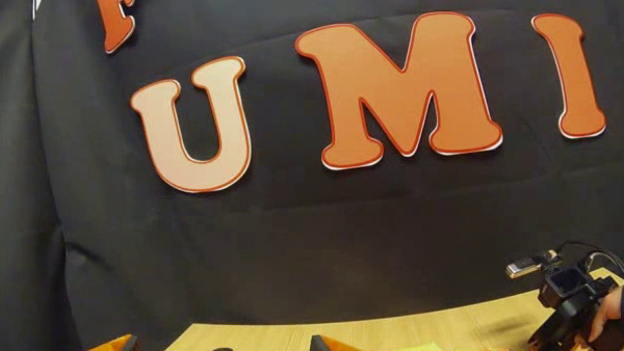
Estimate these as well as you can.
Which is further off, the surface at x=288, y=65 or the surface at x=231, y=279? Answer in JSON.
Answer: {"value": "surface at x=231, y=279"}
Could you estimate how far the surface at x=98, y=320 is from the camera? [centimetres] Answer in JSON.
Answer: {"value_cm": 71.0}
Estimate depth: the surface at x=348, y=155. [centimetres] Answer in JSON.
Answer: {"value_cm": 66.5}
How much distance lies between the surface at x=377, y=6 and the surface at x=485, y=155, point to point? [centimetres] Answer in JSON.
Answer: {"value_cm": 40.6}
